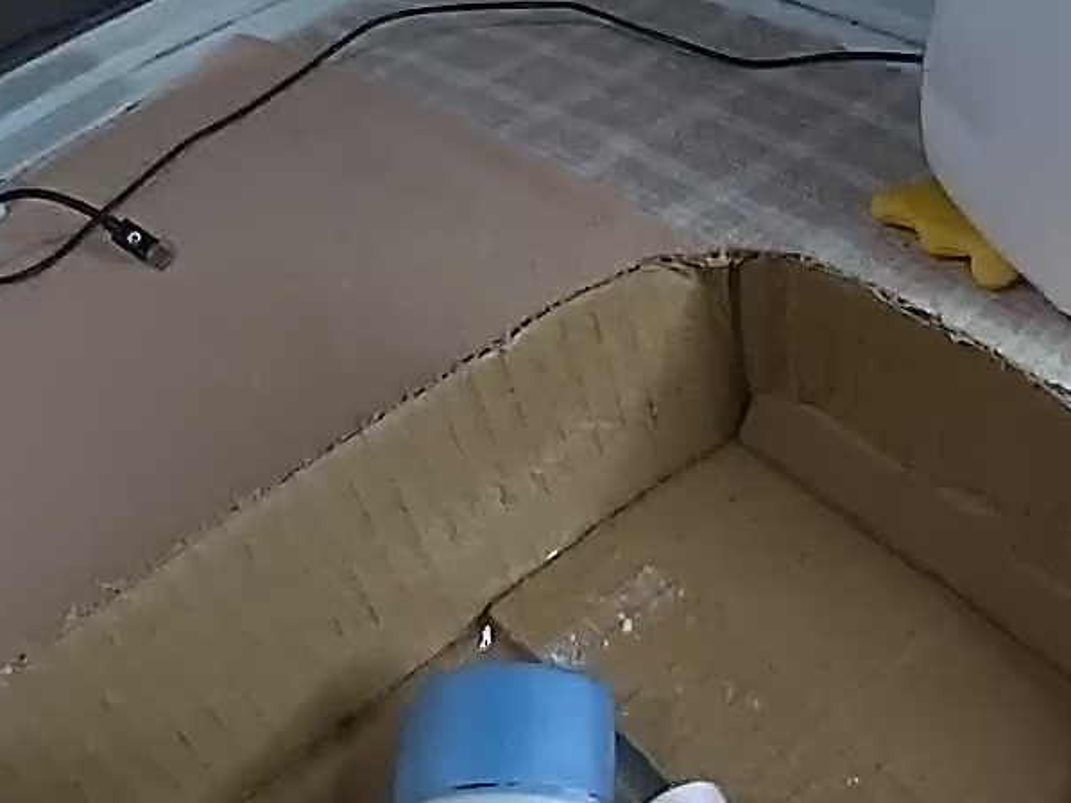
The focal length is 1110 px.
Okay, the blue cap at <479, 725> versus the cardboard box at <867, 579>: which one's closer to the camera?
The blue cap.
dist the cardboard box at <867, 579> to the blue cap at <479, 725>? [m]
0.096 m.
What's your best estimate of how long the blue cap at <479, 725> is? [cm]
4.0 cm.
